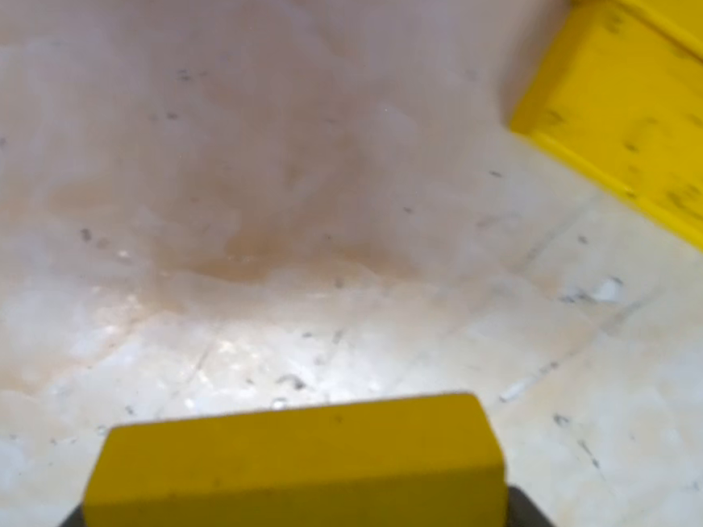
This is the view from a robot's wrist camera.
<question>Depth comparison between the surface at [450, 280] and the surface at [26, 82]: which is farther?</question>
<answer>The surface at [450, 280]</answer>
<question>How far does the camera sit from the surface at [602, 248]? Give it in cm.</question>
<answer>14.4 centimeters</answer>
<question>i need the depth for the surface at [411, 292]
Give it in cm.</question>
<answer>13.9 centimeters</answer>
